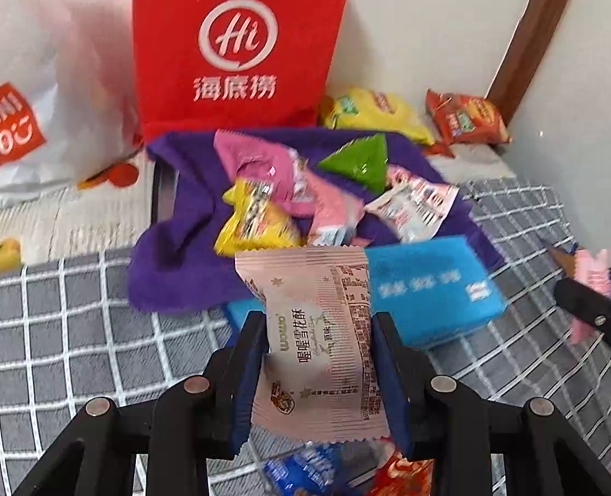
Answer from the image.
Comparing how far the red paper bag at (237, 30) and the red packet at (396, 485) are from the camera, the nearer is the red packet.
The real-world distance between the blue tissue pack at (429, 293) and the blue packet at (314, 490) is approximately 17 cm.
Comparing how far the blue tissue pack at (429, 293) and the pale pink snack packet at (319, 342) are from the camera, the nearer is the pale pink snack packet.
Between the blue packet at (314, 490) and the surface at (141, 341), the lens is nearest to the blue packet at (314, 490).
The surface at (593, 206) lies at roughly 47 cm from the camera.
Of the two, the surface at (561, 122) and the surface at (343, 235), the one nearest the camera is the surface at (343, 235).
Of the surface at (384, 464) and the surface at (589, 201), nearest the camera position is the surface at (384, 464).
